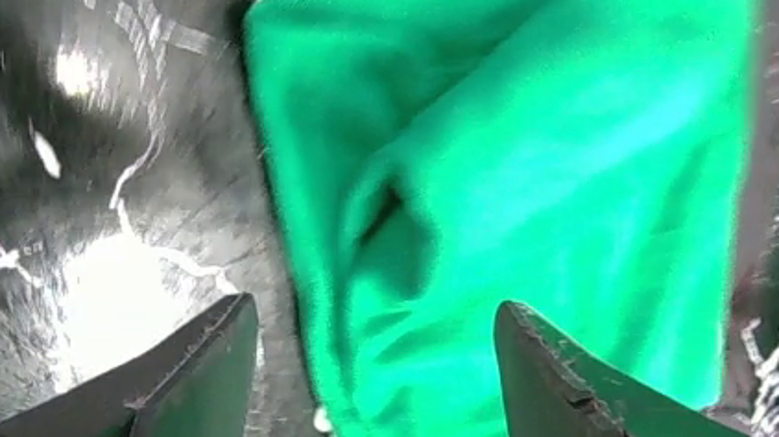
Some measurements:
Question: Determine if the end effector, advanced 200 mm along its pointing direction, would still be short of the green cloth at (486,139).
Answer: nope

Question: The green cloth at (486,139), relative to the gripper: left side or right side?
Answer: right

